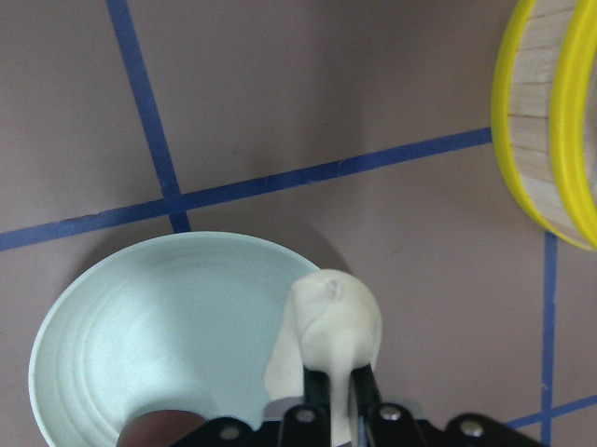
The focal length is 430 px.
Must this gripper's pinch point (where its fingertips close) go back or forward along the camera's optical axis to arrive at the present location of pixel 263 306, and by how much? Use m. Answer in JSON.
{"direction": "forward", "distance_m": 0.114}

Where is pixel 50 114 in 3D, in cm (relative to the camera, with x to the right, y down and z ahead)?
(-13.1, -5.7, 22.4)

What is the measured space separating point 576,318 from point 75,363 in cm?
35.1

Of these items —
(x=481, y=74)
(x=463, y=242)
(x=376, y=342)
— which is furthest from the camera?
(x=463, y=242)

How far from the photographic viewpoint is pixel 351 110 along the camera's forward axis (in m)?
0.25

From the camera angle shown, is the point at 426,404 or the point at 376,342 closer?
the point at 376,342

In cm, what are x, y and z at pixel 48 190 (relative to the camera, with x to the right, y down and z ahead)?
(-13.9, -1.8, 23.5)

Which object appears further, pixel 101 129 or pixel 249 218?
pixel 249 218

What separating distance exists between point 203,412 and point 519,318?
23.4cm

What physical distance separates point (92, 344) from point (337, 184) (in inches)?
6.98

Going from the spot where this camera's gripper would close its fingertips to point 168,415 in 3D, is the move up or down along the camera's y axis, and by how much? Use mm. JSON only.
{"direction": "down", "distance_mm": 66}

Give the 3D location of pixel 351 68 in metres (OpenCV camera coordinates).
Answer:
(0.027, -0.087, 0.243)

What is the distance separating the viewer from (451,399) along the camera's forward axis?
329mm

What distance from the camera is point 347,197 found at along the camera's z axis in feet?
0.87

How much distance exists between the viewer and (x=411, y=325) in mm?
302

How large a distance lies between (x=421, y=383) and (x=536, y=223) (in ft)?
0.46

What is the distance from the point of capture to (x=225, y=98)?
9.30 inches

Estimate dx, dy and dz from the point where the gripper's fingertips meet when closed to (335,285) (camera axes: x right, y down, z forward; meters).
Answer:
(0.001, -0.034, 0.005)

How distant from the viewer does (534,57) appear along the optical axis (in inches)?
8.83

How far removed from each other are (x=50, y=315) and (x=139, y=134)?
0.11m

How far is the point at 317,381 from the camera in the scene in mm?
135

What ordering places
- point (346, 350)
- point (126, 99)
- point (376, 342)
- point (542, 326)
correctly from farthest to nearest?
1. point (542, 326)
2. point (126, 99)
3. point (376, 342)
4. point (346, 350)

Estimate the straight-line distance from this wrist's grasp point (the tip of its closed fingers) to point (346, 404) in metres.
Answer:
0.01

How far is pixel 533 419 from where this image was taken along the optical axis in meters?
0.35

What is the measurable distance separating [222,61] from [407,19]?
105 millimetres

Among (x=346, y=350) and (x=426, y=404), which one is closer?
(x=346, y=350)

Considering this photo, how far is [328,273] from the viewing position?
0.570ft
